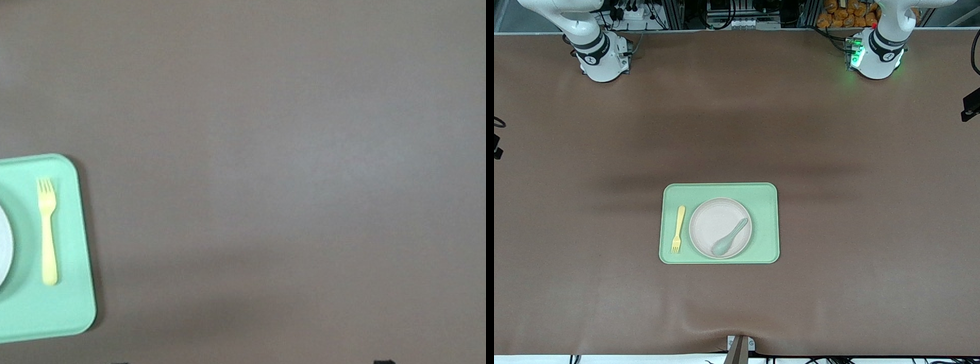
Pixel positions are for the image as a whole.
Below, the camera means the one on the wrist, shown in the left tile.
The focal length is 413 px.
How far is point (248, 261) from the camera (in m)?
0.61
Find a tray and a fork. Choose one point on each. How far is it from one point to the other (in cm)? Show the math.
Tray: pixel (70, 313), depth ≈ 60.6 cm
Fork: pixel (48, 229), depth ≈ 59.9 cm
Gap in the image plane ≈ 12.8 cm
Depth gap = 60.6 − 59.9 = 0.7 cm
Distance = √(gap in the image plane² + depth gap²) = √(12.8² + 0.7²) = 12.8 cm
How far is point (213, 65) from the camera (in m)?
0.59
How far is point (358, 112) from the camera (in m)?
0.60
